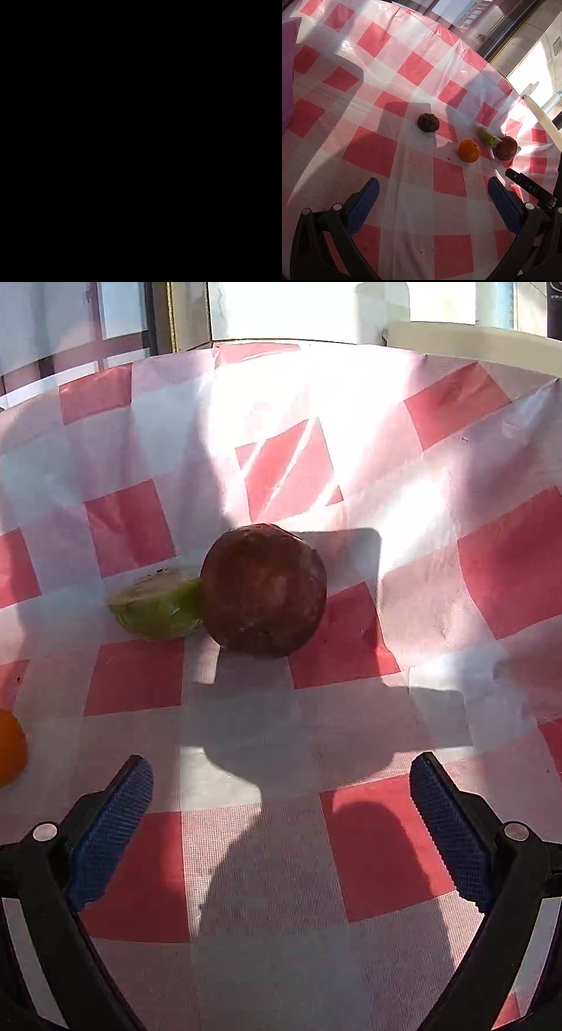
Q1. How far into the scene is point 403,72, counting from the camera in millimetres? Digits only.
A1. 249

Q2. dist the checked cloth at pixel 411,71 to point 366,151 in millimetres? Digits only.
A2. 191

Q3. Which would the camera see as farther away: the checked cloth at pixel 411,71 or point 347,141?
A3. checked cloth at pixel 411,71

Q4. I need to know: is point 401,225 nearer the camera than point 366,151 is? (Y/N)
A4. Y.

